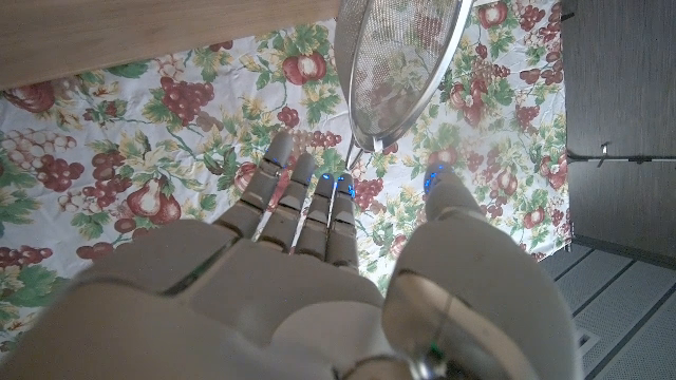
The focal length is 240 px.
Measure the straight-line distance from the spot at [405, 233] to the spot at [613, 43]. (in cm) 185.0
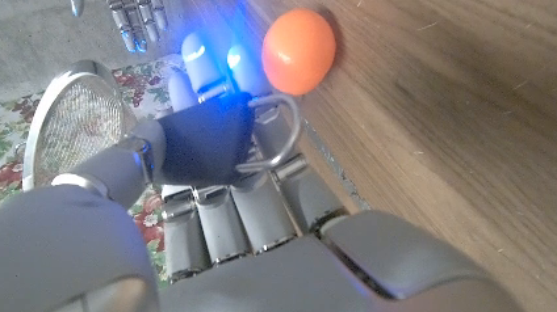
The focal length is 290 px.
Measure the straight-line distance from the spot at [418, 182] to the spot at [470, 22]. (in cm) 11.7
